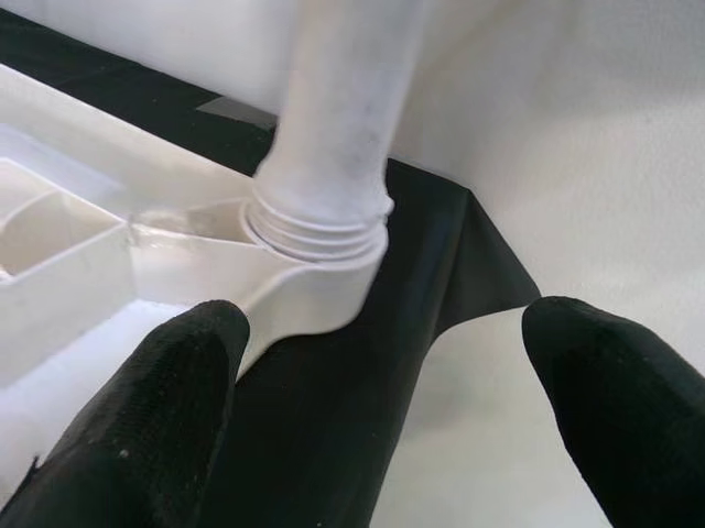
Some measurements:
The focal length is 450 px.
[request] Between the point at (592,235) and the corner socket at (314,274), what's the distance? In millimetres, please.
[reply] Approximately 265 millimetres.
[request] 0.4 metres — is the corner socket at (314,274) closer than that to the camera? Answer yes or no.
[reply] Yes
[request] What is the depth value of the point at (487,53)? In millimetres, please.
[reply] Maybe 325 millimetres.
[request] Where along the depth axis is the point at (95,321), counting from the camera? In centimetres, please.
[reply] Around 19.4 centimetres.
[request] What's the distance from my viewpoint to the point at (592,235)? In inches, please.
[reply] About 14.1 inches from the camera.
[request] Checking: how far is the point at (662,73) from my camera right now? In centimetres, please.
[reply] Around 28.9 centimetres.
